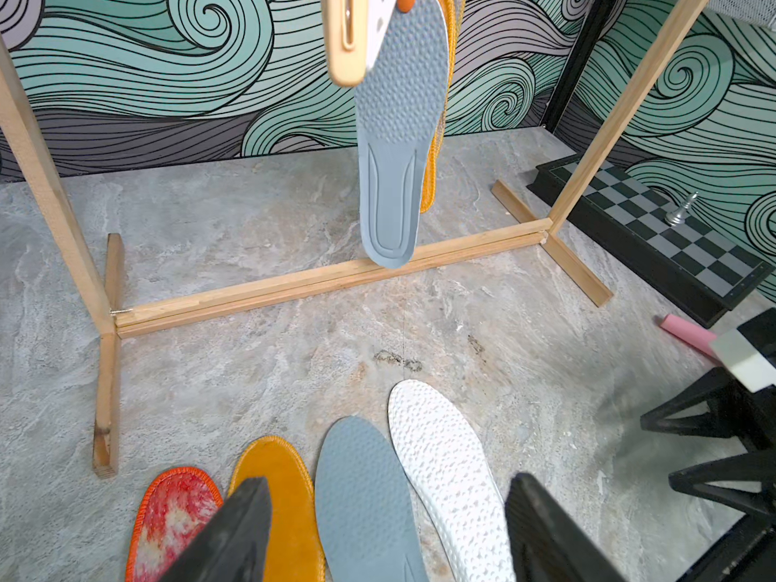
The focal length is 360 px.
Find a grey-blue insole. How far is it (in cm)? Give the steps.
Location: (362, 490)
Edge pixels: (317, 525), (411, 504)
Apparent size = sqrt((411 - 317)^2 + (525 - 504)^2) = 96 px
Real size: about 8.2 cm
Distance from the camera = focal length * real size / apparent size = 360 * 8.2 / 96 = 30.7 cm
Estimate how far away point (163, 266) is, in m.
0.447
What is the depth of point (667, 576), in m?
0.317
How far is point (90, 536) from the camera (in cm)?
27.5
